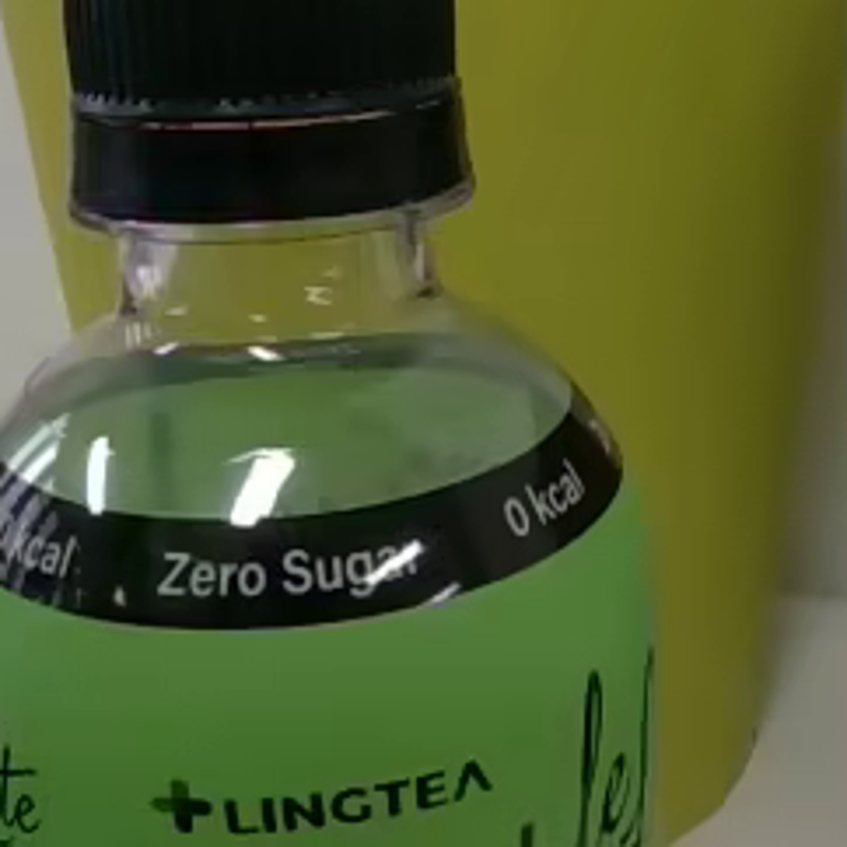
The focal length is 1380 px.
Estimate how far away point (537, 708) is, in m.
0.10
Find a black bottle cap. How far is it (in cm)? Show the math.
Location: (183, 64)
Opposite edges: (70, 75), (451, 60)
Apparent size = √((451 − 70)² + (75 − 60)²) = 381 px
Physical size ≈ 2.9 cm
Distance from the camera = focal length × physical size ÷ apparent size = 1380 × 2.9 ÷ 381 = 10.5 cm
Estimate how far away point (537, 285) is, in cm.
24.9
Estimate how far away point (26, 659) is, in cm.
9.8
